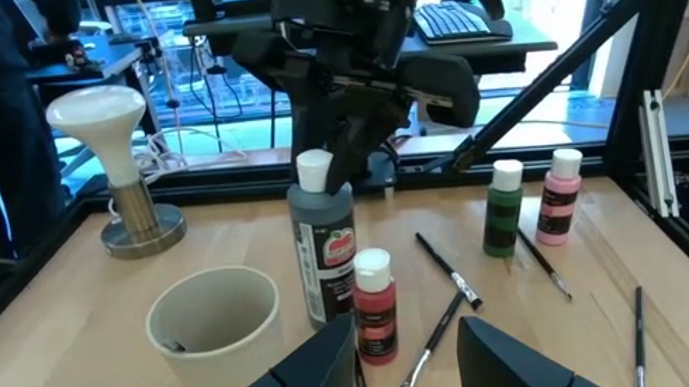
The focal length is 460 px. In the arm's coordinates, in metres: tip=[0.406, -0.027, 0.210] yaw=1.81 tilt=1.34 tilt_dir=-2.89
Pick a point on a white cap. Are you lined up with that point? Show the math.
White cap: pixel (373, 268)
Spot straight below the gripper: below the image
Error right in the image ~ -0.010 m
Error up in the image ~ 0.186 m
Image right, in the arm's axes = (cos(yaw), sin(yaw)) = (cos(1.81), sin(1.81)) = (-0.237, 0.972)
Image up, in the arm's axes = (-sin(yaw), cos(yaw)) = (-0.972, -0.237)
Move = error right * image right + error up * image up = -0.010 * (-0.237, 0.972) + 0.186 * (-0.972, -0.237) = (-0.178, -0.054) m
New position = tip + move = (0.406, -0.027) + (-0.178, -0.054) = (0.228, -0.081) m
Length of the move = sqrt((-0.178)**2 + (-0.054)**2) = 0.186 m
Lined up (within 0.02 m)? 0.186 >= 0.02, so no
